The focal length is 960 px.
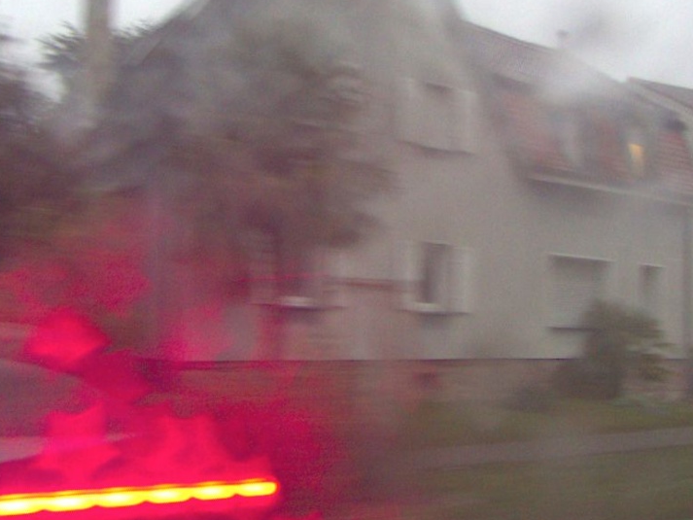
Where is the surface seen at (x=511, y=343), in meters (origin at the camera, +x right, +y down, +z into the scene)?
(3.25, 1.62, 19.41)

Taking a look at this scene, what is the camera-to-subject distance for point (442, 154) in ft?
59.9

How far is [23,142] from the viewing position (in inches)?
549

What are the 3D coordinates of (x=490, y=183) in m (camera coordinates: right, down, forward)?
(2.75, -1.41, 19.10)

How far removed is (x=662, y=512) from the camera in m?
8.14

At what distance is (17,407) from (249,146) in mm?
9984

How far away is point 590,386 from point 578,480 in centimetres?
1172

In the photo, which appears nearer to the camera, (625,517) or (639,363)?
(625,517)

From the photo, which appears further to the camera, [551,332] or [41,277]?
[551,332]

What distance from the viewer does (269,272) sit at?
13.4 metres

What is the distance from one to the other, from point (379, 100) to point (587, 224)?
533 inches

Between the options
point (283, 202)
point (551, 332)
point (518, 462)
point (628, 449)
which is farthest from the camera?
point (551, 332)

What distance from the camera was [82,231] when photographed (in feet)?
40.9

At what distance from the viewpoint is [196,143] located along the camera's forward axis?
13.6 metres

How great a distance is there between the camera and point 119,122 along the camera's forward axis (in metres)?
15.7

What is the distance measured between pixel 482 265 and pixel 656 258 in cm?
617

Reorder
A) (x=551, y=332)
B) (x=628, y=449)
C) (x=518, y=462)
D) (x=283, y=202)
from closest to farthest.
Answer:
(x=518, y=462)
(x=628, y=449)
(x=283, y=202)
(x=551, y=332)

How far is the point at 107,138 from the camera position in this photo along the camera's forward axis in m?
16.8

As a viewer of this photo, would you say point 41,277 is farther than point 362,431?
Yes

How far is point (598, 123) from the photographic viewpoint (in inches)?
873

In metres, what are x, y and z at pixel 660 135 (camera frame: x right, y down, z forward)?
(7.38, -2.80, 23.89)

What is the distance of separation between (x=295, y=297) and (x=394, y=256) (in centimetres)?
223

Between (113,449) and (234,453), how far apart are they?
16.8 inches
